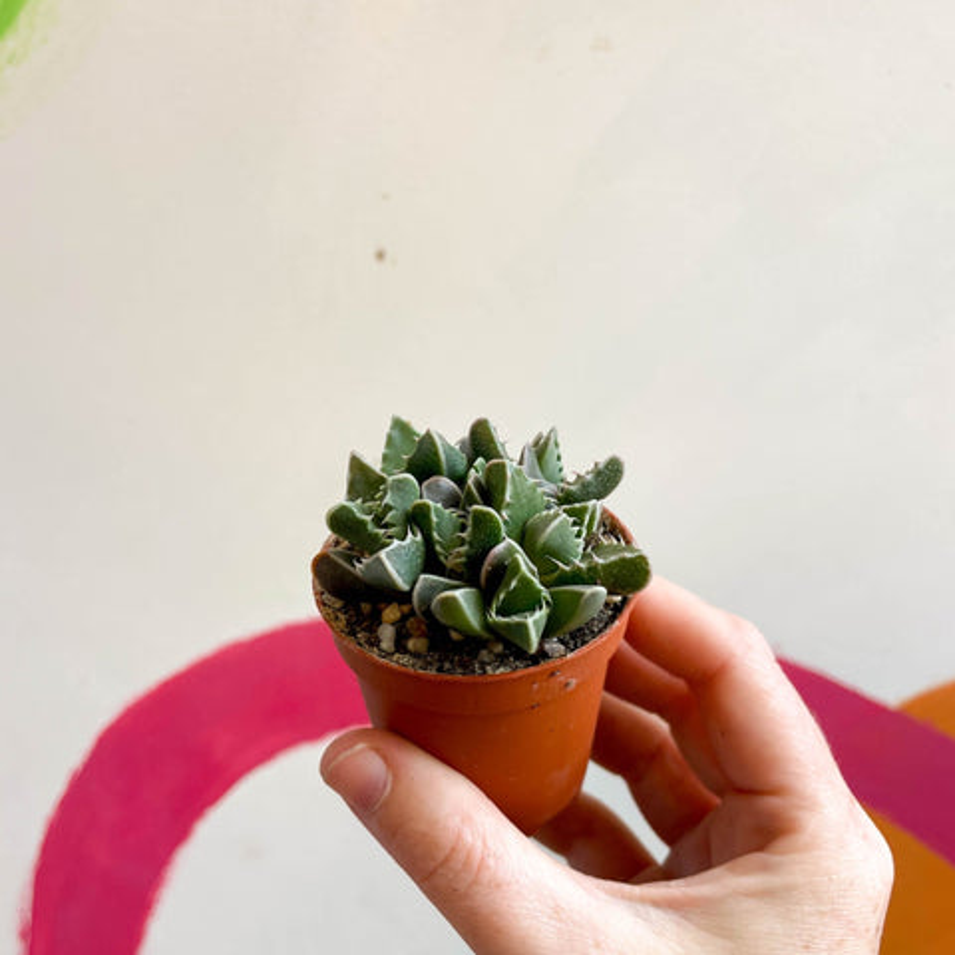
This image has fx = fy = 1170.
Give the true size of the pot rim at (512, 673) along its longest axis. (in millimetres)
That's around 52 millimetres.

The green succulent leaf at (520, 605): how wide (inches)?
0.4 inches, roughly.

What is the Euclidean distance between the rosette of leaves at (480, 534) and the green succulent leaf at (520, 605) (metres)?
Straight line: 0.014 metres.

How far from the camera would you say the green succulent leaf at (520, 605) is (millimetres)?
The camera is 202 millimetres from the green succulent leaf at (520, 605).

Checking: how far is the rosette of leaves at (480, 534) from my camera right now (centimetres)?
About 20.5 centimetres from the camera.

